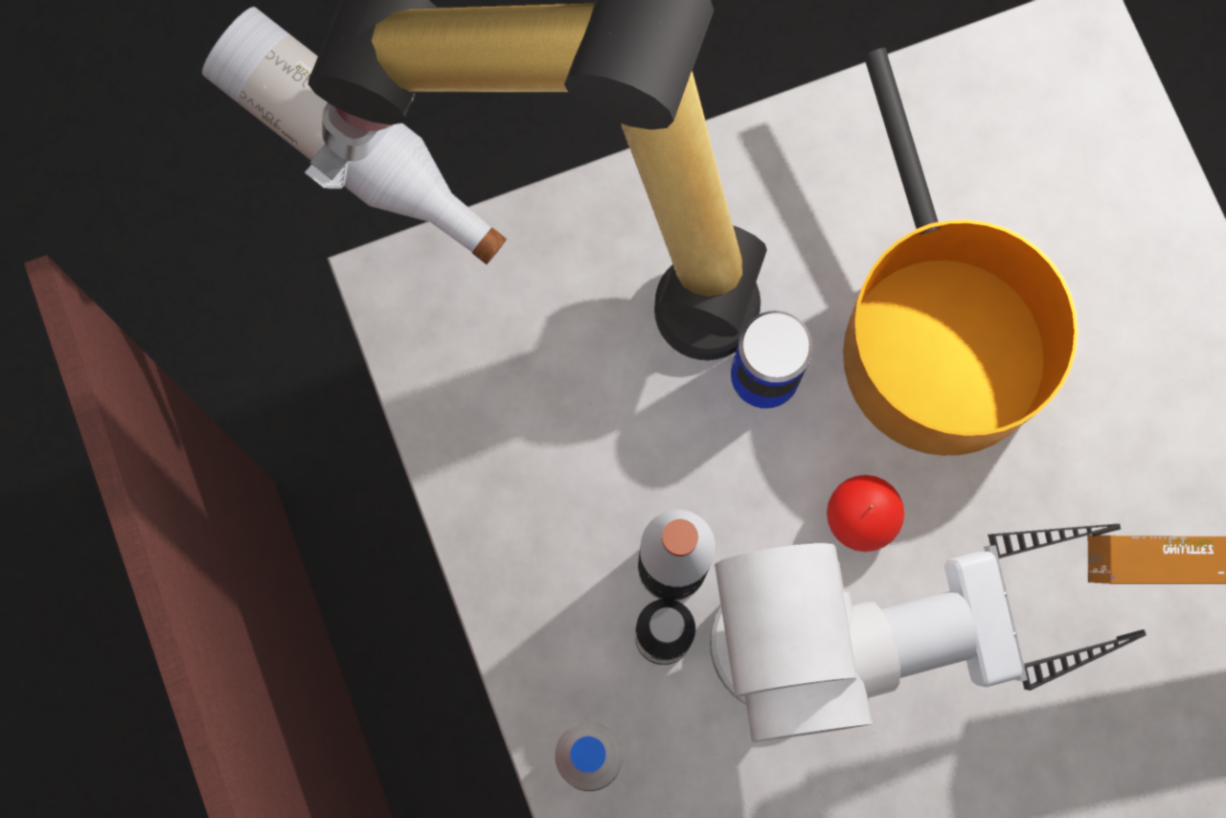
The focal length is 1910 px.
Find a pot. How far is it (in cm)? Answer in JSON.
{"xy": [953, 318], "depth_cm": 182.6}
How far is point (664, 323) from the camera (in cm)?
179.3
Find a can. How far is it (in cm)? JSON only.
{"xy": [771, 358], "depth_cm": 169.6}
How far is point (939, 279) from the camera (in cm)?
183.4
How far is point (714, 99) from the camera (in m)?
2.82
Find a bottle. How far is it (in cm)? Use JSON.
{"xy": [588, 756], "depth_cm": 160.0}
